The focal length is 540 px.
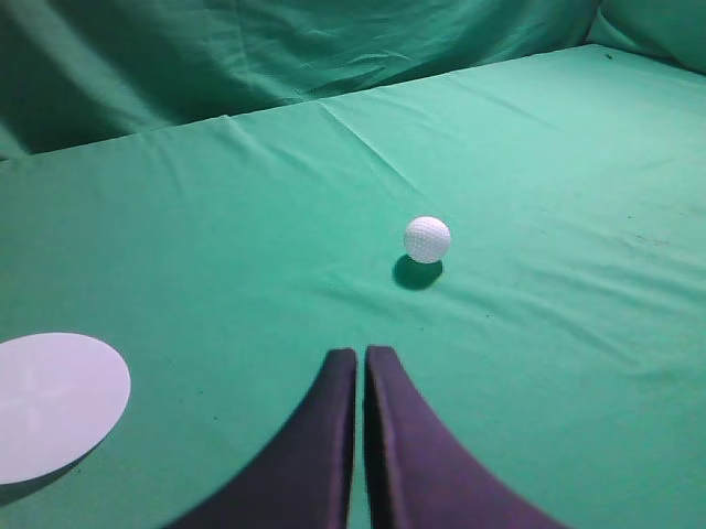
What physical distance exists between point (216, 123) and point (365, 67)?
0.839ft

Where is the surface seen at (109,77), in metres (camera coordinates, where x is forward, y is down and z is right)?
(0.678, -0.209, -0.301)

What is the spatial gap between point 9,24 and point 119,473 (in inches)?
20.74

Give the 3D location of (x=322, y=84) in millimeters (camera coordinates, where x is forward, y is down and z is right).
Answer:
(817, -243, -46)

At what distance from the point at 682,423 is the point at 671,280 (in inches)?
5.76

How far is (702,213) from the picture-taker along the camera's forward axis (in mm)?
525

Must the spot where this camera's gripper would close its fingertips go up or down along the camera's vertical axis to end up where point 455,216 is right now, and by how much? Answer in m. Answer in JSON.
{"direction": "up", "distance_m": 0.061}

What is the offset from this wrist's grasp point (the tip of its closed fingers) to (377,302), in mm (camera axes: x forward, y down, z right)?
(312, 13, 17)

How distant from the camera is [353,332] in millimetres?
407

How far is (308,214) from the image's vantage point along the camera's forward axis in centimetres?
54.0

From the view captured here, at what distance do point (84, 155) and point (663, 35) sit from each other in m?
0.862

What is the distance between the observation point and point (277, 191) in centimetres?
57.9

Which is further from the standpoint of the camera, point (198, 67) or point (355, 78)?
point (355, 78)

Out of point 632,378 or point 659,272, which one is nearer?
point 632,378

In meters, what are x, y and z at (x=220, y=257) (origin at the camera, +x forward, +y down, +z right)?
(0.485, 0.010, -0.119)

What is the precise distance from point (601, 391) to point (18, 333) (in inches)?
16.57

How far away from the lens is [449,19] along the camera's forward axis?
33.47 inches

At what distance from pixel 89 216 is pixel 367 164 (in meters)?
0.297

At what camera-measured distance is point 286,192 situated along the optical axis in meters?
0.576

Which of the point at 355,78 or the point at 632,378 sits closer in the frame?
the point at 632,378

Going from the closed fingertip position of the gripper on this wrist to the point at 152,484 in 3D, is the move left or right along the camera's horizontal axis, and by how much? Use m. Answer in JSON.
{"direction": "left", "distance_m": 0.117}

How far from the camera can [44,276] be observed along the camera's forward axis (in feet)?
1.543

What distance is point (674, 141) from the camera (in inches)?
25.61

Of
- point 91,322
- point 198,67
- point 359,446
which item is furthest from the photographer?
point 198,67

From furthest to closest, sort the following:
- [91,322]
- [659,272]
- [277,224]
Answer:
[277,224]
[659,272]
[91,322]

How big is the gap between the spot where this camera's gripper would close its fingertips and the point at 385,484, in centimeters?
4.8

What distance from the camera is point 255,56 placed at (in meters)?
0.750
